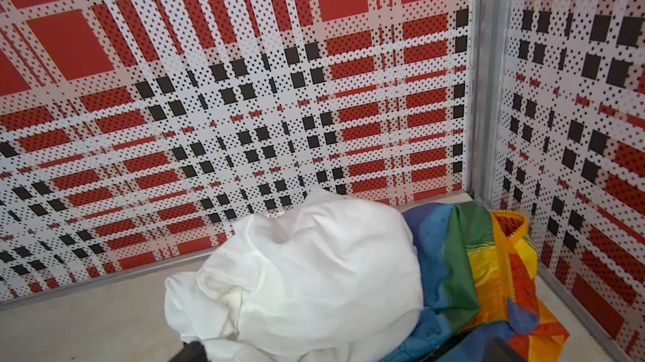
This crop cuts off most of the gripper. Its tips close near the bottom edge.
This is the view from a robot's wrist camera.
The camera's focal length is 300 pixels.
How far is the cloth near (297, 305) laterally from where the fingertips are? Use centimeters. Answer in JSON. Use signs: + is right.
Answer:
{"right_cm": -4.4}
